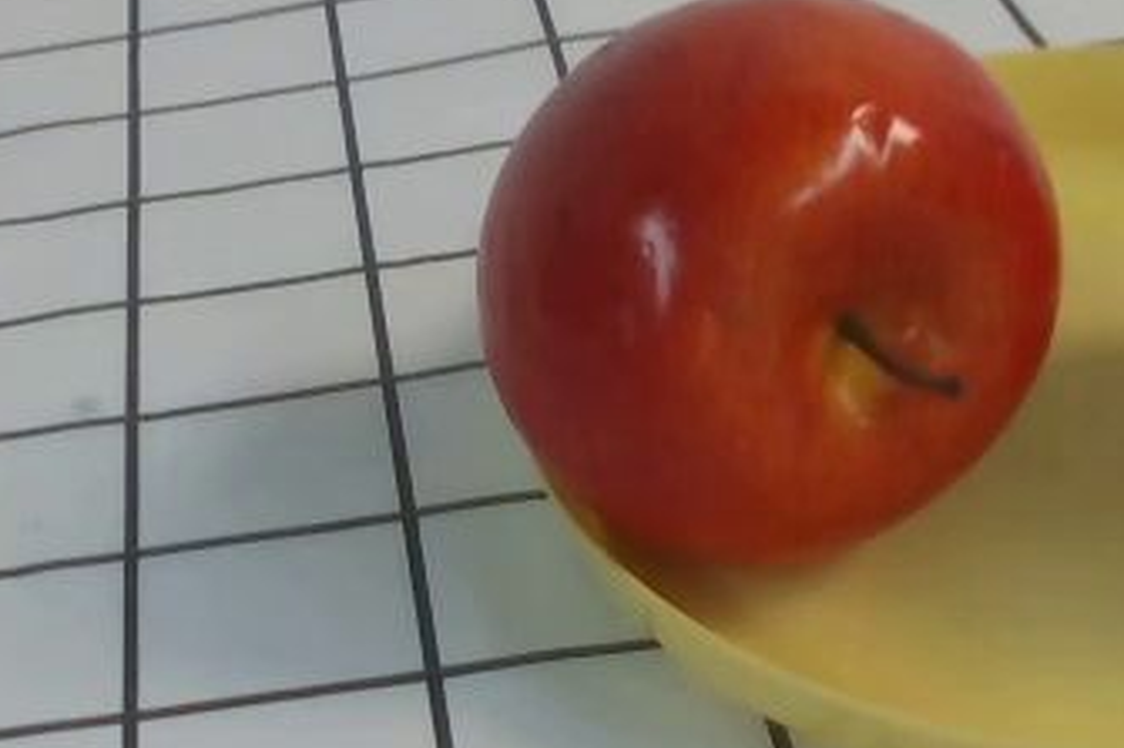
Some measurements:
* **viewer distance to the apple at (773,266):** 27 cm
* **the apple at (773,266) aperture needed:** 8 cm
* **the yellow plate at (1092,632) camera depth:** 30 cm
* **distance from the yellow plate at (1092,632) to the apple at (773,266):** 8 cm
